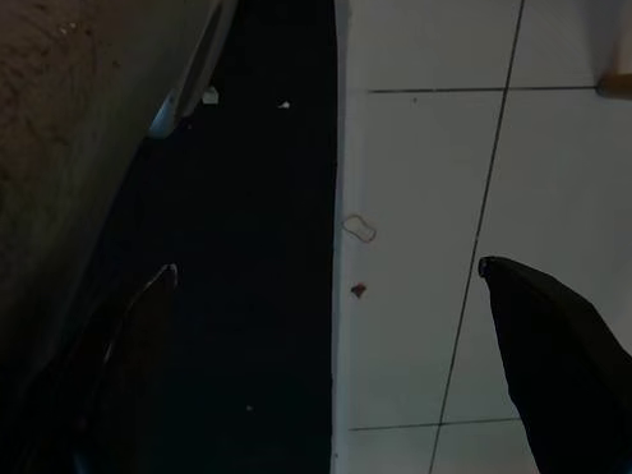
Query: Find the distance between the spot at 461,431 and the camera.
Result: 833 millimetres
Query: Find the real distance, not the image one, between the spot at 471,196 and the spot at 526,174.
Result: 69 millimetres
Query: What is the distance between the camera and the spot at 342,248?
Result: 657 millimetres
Query: Estimate how far from the lens the spot at 40,65 is.
Result: 80 millimetres
